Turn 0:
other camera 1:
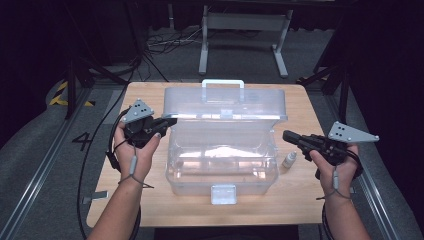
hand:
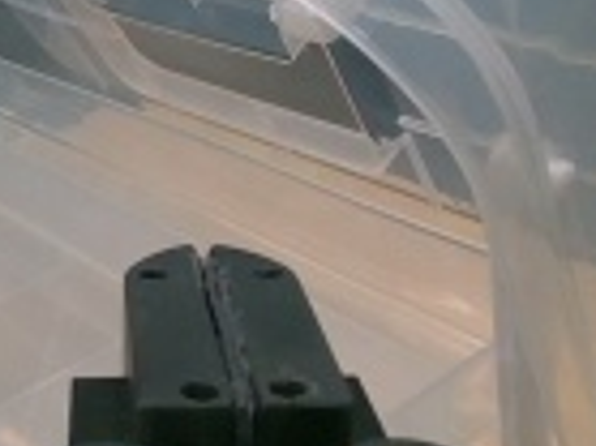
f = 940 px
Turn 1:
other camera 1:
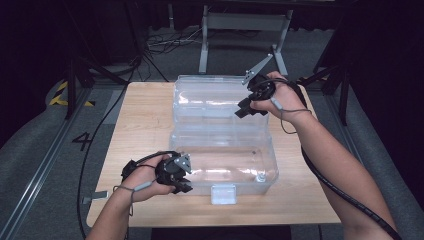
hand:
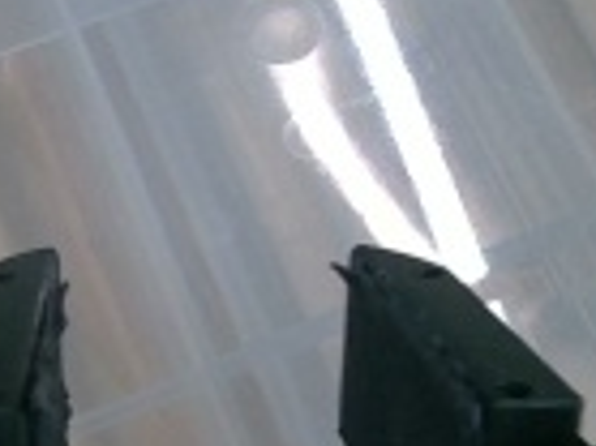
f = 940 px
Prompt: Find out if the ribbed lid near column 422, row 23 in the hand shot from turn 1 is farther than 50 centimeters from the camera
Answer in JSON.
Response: {"answer": false}

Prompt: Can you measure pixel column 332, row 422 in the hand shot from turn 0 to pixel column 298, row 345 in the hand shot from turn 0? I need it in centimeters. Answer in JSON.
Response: {"answer_cm": 1.1}

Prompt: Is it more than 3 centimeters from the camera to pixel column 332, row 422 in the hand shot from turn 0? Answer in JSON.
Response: {"answer": true}

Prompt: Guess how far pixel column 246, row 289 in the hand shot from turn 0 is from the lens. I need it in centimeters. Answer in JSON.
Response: {"answer_cm": 10.0}

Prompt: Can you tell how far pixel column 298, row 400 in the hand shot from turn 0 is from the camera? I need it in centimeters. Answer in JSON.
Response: {"answer_cm": 8.0}

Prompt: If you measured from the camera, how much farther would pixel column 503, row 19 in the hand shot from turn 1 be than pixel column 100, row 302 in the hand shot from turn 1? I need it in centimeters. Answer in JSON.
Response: {"answer_cm": 5.6}

